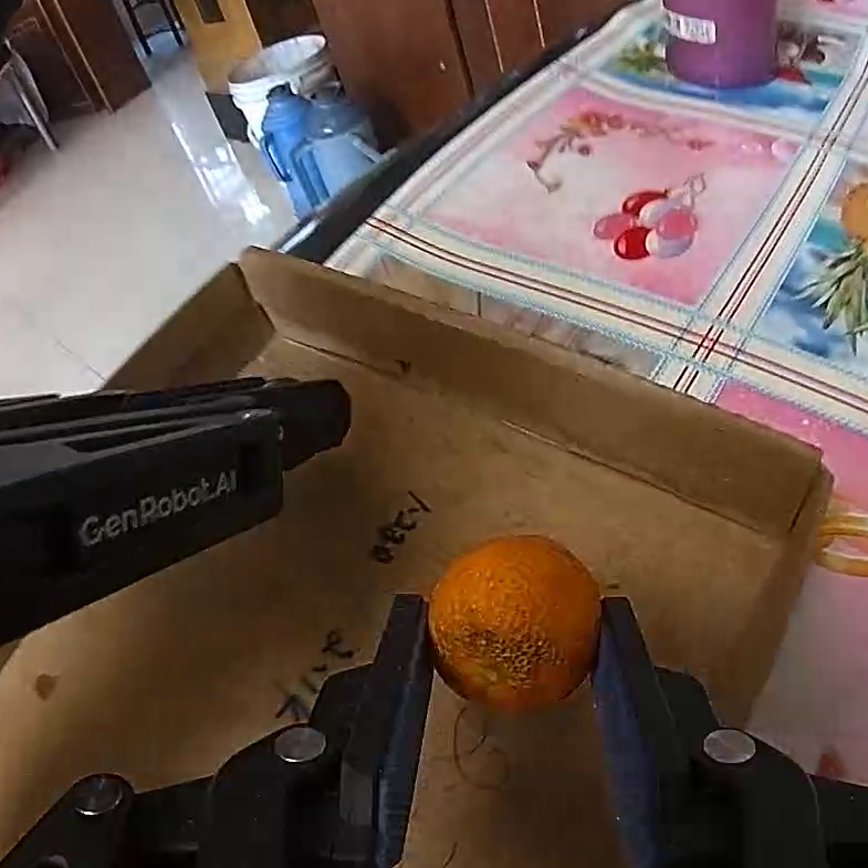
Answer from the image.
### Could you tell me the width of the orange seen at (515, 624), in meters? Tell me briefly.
For the orange seen at (515, 624), the width is 0.028m.

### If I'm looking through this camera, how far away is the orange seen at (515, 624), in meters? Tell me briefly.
In camera coordinates, the orange seen at (515, 624) has a depth of 0.103m.

